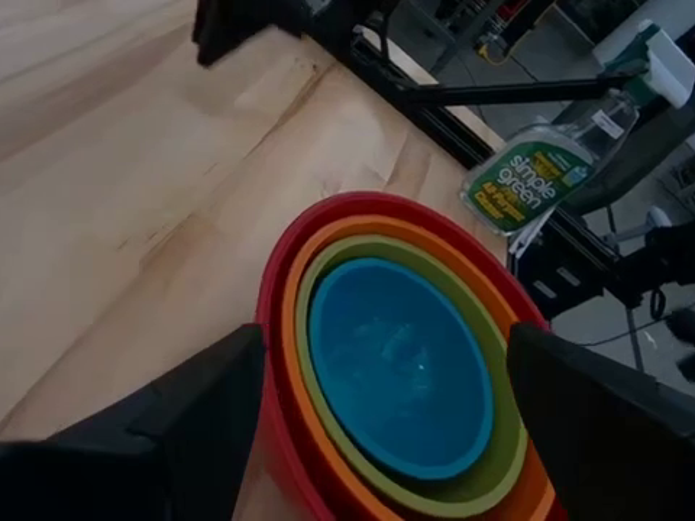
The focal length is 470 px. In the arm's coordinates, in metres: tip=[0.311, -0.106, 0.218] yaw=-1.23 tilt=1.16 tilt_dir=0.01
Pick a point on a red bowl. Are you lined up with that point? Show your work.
Red bowl: at (304, 476)
Going straight down, the gripper lands at: (121, 519)
Offset right in the picture ≈ 0.045 m
Offset up in the picture ≈ 0.004 m
Picture right, in the arm's axes = (cos(yaw), sin(yaw)) = (cos(-1.23), sin(-1.23)) = (0.334, -0.942)
Picture up, in the arm's axes = (-sin(yaw), cos(yaw)) = (0.942, 0.334)
Move = offset right · picture right + offset up · picture up = 0.045 · (0.334, -0.942) + 0.004 · (0.942, 0.334) = (0.019, -0.041) m
New position = tip + move = (0.311, -0.106) + (0.019, -0.041) = (0.330, -0.147) m
Distance to move = √(0.019² + (-0.041)²) = 0.045 m
Lined up (within 0.02 m)? 0.045 ≥ 0.02, so no
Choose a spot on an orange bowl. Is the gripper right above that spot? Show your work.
Orange bowl: at (342, 229)
Going straight down, the gripper lands at: (121, 519)
Offset right in the picture ≈ 0.064 m
Offset up in the picture ≈ 0.166 m
Picture right, in the arm's axes = (cos(yaw), sin(yaw)) = (cos(-1.23), sin(-1.23)) = (0.334, -0.942)
Picture up, in the arm's axes = (-sin(yaw), cos(yaw)) = (0.942, 0.334)
Move = offset right · picture right + offset up · picture up = 0.064 · (0.334, -0.942) + 0.166 · (0.942, 0.334) = (0.178, -0.005) m
New position = tip + move = (0.311, -0.106) + (0.178, -0.005) = (0.489, -0.111) m
Distance to move = √(0.178² + (-0.005)²) = 0.178 m
Lined up (within 0.02 m)? 0.178 ≥ 0.02, so no
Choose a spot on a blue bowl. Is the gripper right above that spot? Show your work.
Blue bowl: at (394, 349)
Going straight down, the gripper lands at: (121, 519)
Offset right in the picture ≈ 0.146 m
Offset up in the picture ≈ 0.123 m
Picture right, in the arm's axes = (cos(yaw), sin(yaw)) = (cos(-1.23), sin(-1.23)) = (0.334, -0.942)
Picture up, in the arm's axes = (-sin(yaw), cos(yaw)) = (0.942, 0.334)
Move = offset right · picture right + offset up · picture up = 0.146 · (0.334, -0.942) + 0.123 · (0.942, 0.334) = (0.165, -0.096) m
New position = tip + move = (0.311, -0.106) + (0.165, -0.096) = (0.476, -0.202) m
Distance to move = √(0.165² + (-0.096)²) = 0.191 m
Lined up (within 0.02 m)? 0.191 ≥ 0.02, so no
